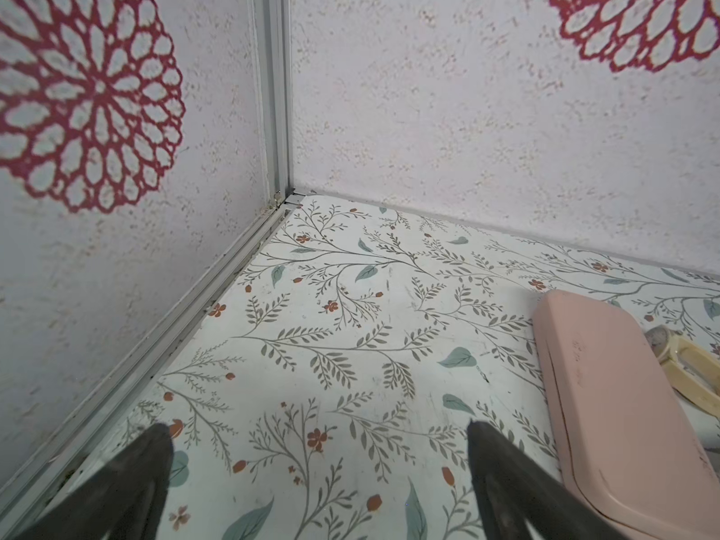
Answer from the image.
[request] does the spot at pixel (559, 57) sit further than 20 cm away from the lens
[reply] yes
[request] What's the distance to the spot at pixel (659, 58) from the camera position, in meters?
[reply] Roughly 0.331 m.
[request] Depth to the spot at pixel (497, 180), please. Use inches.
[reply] Depth: 16.8 in.
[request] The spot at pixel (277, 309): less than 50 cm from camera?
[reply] yes
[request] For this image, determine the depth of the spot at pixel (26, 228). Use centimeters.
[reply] Depth: 17.3 cm.
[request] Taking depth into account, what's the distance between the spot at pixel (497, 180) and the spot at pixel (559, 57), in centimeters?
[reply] roughly 13.0 cm
